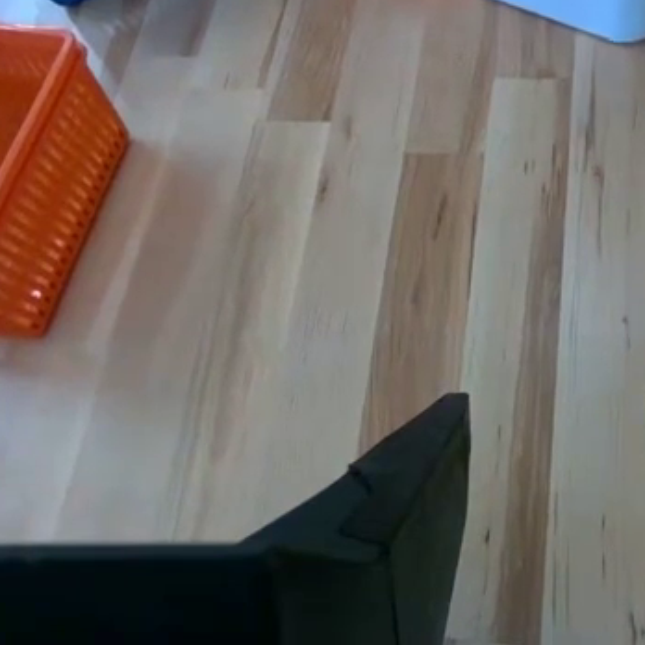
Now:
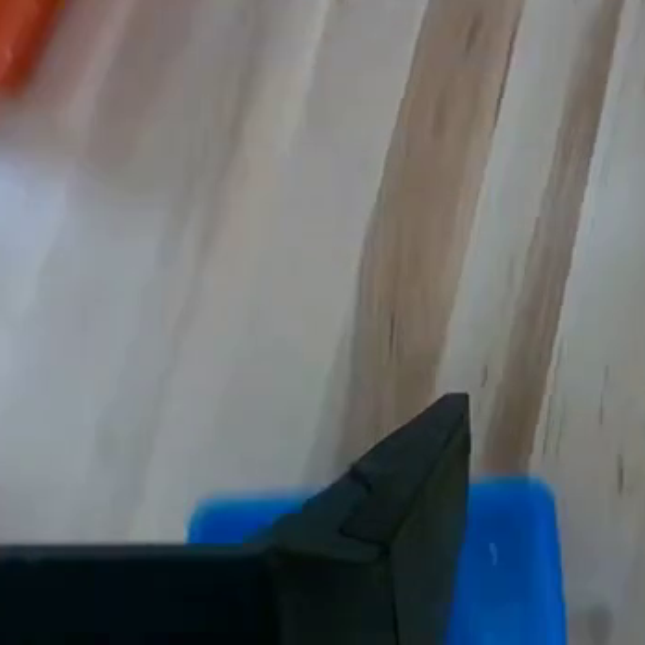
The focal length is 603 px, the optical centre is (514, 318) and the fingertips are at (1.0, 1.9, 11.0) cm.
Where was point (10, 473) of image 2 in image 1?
out of view
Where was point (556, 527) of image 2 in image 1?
out of view
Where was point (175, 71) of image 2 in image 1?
[182, 290]
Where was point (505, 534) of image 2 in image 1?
out of view
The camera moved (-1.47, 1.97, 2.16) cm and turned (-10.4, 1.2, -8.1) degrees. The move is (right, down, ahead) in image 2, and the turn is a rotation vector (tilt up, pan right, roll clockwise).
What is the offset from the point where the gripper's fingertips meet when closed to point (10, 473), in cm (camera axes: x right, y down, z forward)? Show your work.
In image 1: out of view, so can't triangulate
Estimated depth ≈ 24.4 cm
Right of the camera ≈ -20.7 cm
Down from the camera ≈ 6.4 cm
Offset = (right, down, depth) − fingertips = (-20.7, 6.4, 24.4) − (1.0, 1.9, 11.0) = (-21.7, 4.5, 13.4) cm
Would closing now pinch that exact spot? no
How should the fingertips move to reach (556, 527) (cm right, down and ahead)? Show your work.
In image 1: out of view, so can't triangulate
Estimated depth ≈ 23.0 cm
Right of the camera = (x − centre x) × depth / focal length = (556 − 514) × 23.0 / 603 = 1.6 cm
Down from the camera = (y − centre y) × depth / focal length = (527 − 318) × 23.0 / 603 = 8.0 cm
Offset = (right, down, depth) − fingertips = (1.6, 8.0, 23.0) − (1.0, 1.9, 11.0) = (0.6, 6.1, 12.0) cm
Would closing now pinch that exact spot? no
